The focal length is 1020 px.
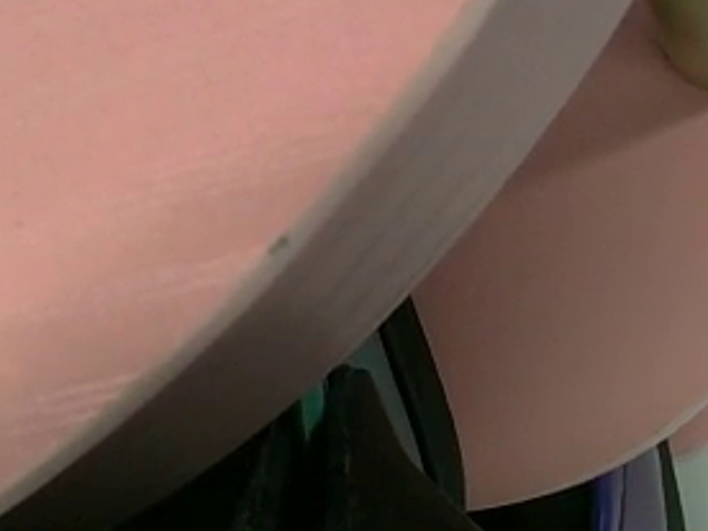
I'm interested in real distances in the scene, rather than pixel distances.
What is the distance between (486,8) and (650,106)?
0.568 ft

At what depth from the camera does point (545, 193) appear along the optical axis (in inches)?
8.47

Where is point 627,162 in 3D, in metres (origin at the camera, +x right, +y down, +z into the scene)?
(0.056, -0.021, 0.208)

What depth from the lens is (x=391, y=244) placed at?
54 millimetres

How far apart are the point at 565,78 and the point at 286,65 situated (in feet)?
0.055

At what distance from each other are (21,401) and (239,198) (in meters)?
0.016

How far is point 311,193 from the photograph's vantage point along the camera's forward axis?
4.7cm

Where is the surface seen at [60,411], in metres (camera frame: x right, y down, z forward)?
(-0.015, 0.007, 0.051)

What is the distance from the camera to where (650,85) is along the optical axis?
208 mm

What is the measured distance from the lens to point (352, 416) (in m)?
0.121

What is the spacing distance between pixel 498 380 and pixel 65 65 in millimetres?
169

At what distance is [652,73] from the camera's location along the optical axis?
8.21 inches

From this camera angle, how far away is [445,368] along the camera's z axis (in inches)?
8.61

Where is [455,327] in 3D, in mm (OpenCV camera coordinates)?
(22, 13, 219)

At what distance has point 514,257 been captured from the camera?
21.6 centimetres

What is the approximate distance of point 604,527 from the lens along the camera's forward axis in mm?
268
